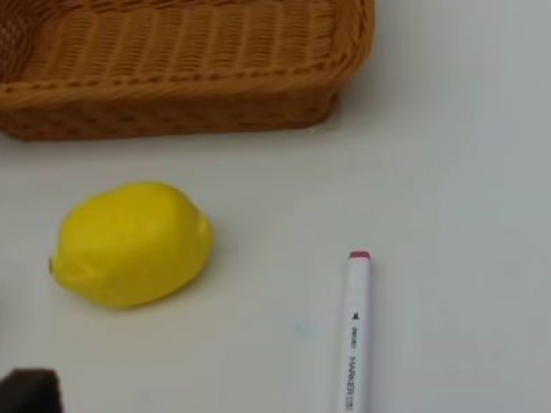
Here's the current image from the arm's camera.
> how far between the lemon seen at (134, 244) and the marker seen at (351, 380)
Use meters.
Roughly 0.133 m.
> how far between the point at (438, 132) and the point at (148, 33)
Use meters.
Roughly 0.258 m.
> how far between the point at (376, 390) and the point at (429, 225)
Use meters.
Roughly 0.112 m.
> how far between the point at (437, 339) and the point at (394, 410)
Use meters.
Roughly 0.046 m.
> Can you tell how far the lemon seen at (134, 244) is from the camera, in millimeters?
It's about 440 mm away.
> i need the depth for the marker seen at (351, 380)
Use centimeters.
Around 41.2 cm.
